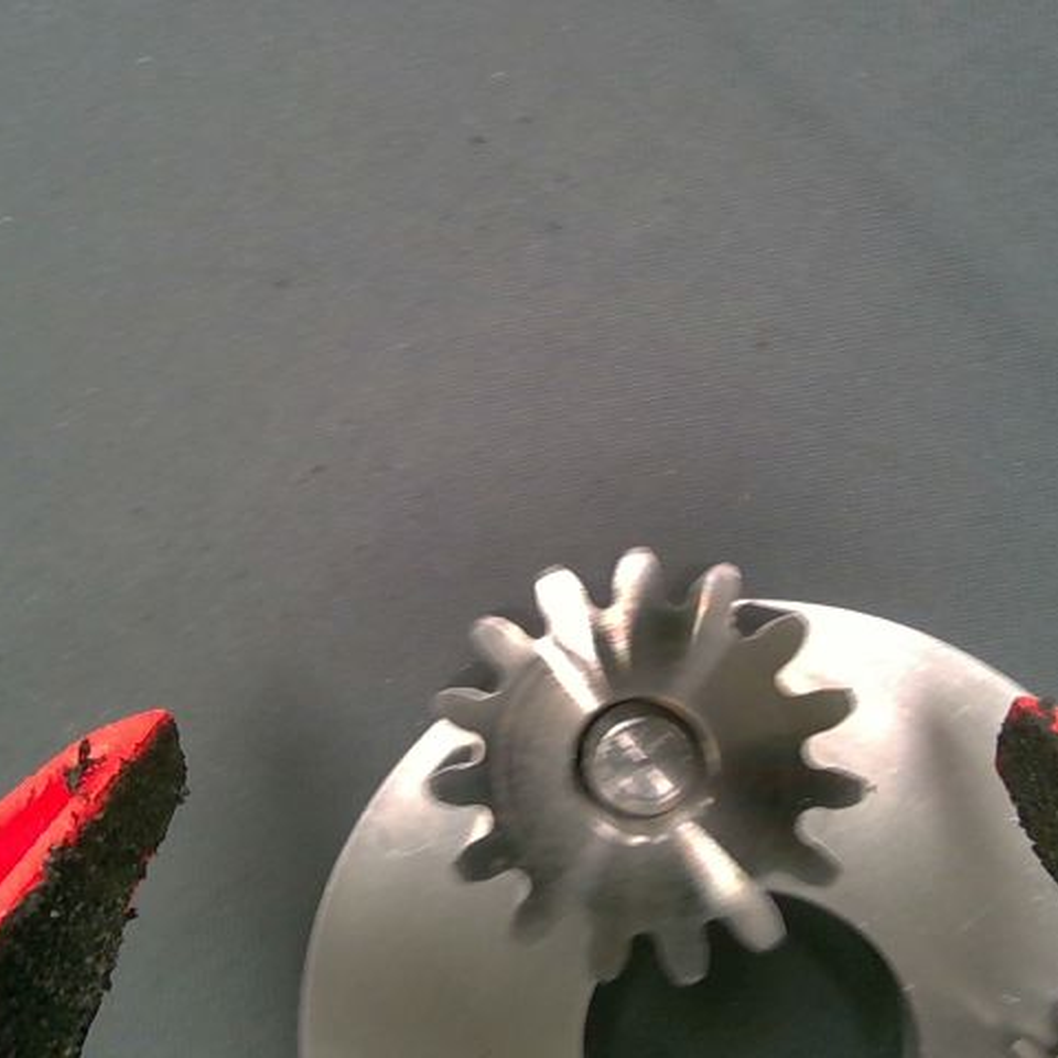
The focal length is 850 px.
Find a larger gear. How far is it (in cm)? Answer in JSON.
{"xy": [644, 781], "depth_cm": 9.7}
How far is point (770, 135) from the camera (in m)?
0.137
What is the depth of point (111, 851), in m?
0.078
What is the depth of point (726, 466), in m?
0.136
